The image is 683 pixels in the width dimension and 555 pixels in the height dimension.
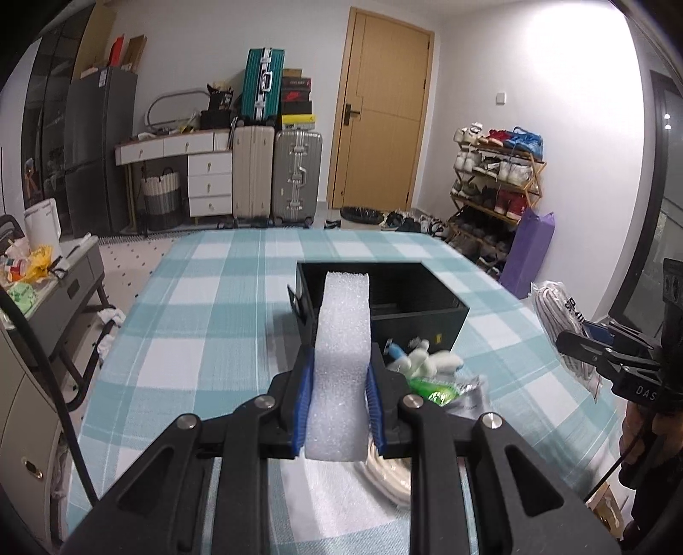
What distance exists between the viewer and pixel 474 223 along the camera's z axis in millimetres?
1655

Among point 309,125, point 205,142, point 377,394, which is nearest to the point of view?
point 377,394

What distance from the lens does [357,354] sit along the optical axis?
10.8cm

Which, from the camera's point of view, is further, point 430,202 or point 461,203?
point 430,202

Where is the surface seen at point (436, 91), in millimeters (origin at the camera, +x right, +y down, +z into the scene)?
(987, -1968, 2005)

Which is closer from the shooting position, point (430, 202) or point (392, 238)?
point (392, 238)

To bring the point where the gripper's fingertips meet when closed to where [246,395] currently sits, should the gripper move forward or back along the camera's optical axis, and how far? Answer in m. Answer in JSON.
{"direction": "forward", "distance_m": 0.090}

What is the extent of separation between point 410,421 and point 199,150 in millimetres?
2002

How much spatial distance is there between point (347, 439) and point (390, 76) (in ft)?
9.071

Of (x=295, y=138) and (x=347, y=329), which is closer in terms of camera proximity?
(x=347, y=329)

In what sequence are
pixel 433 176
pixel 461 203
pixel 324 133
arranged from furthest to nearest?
pixel 433 176 > pixel 324 133 > pixel 461 203

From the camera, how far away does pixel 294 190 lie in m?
1.818

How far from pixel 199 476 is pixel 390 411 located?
62 millimetres

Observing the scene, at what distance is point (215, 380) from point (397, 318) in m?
0.189

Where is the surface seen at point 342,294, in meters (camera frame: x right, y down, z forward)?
(0.002, 0.005, 0.135)

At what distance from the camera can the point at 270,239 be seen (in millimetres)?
555

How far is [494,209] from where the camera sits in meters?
1.397

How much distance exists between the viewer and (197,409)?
0.635ft

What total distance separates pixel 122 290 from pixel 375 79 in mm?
2574

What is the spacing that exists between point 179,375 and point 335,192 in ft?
7.920

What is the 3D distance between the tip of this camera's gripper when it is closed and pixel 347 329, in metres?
0.020

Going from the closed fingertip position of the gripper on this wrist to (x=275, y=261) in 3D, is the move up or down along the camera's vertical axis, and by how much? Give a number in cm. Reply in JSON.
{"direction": "up", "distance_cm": 7.6}

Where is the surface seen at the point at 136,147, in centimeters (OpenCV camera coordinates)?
(-148.1, -99.6, 128.1)

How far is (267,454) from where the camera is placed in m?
0.064

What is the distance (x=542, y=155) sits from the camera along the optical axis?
112.8 cm

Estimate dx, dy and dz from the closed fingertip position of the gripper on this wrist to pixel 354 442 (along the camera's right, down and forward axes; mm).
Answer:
(6, 27, -41)

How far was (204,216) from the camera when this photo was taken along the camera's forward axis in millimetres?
1789
